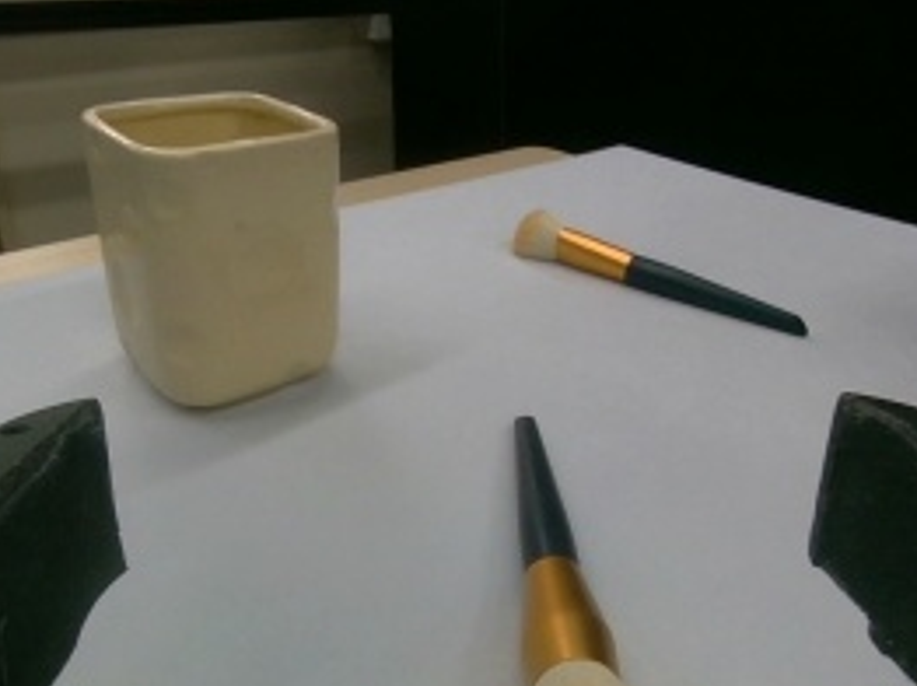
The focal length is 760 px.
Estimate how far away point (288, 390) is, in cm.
33.2
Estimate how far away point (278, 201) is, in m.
0.282
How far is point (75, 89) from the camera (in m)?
1.420
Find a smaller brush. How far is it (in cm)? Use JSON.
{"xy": [659, 278], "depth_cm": 42.2}
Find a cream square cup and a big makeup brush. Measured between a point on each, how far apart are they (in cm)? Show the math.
Cream square cup: at (211, 246), depth: about 27.3 cm
Big makeup brush: at (565, 628), depth: about 19.3 cm
Difference in the image plane: about 15.5 cm
Depth difference = 27.3 - 19.3 = 8.0 cm
Total distance = sqrt(difference in the image plane^2 + depth difference^2) = sqrt(15.5^2 + 8.0^2) = 17.4 cm
